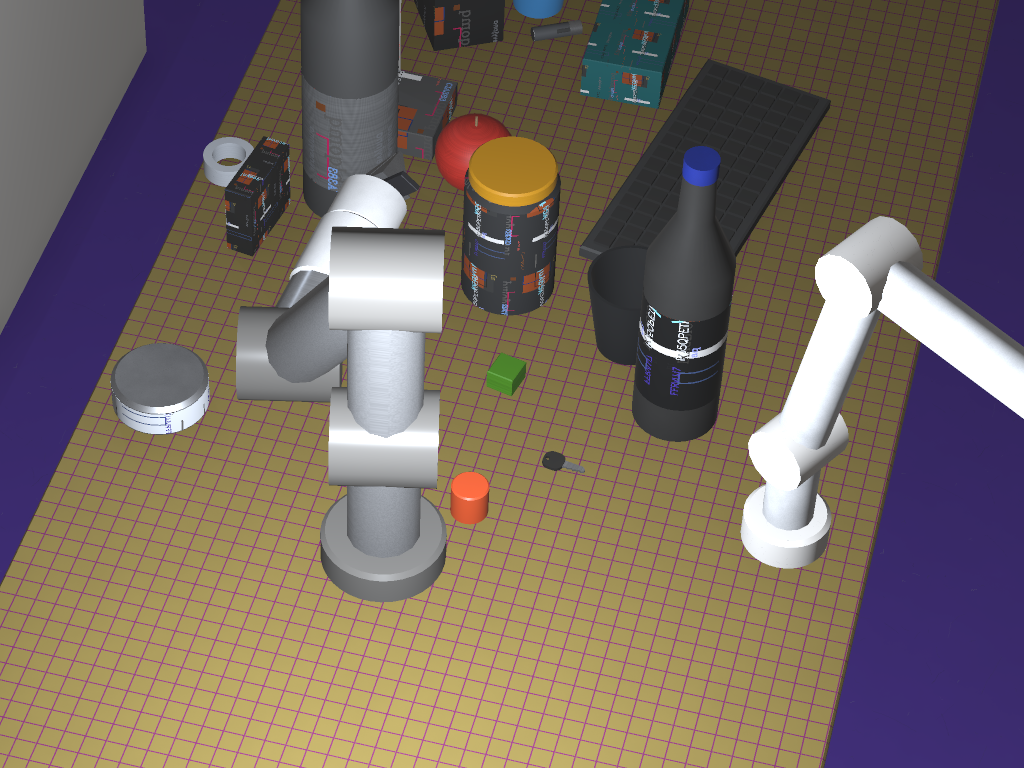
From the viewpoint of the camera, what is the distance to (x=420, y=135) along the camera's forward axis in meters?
2.962

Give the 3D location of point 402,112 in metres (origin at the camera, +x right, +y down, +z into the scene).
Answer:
(-0.104, -0.258, 2.983)

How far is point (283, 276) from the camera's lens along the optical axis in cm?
286.7

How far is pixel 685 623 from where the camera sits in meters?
2.604

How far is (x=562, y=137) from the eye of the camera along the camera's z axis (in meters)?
3.011

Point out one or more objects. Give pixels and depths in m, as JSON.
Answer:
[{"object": "key", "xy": [559, 462], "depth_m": 2.718}]

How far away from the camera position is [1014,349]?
7.699ft

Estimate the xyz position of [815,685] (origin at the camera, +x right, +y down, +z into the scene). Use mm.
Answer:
(248, 247, 2565)

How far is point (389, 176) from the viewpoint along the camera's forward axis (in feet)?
9.067

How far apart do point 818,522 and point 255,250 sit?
60.1 centimetres

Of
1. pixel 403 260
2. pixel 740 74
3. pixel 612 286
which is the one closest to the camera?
pixel 403 260

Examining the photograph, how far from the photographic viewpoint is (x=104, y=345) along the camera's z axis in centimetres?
365.0

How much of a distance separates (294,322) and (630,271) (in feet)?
1.249

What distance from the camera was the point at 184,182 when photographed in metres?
3.844

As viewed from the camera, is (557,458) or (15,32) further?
(15,32)

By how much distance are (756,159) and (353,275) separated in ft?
2.272

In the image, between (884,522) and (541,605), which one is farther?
(884,522)

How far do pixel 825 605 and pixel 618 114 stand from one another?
62.9 cm
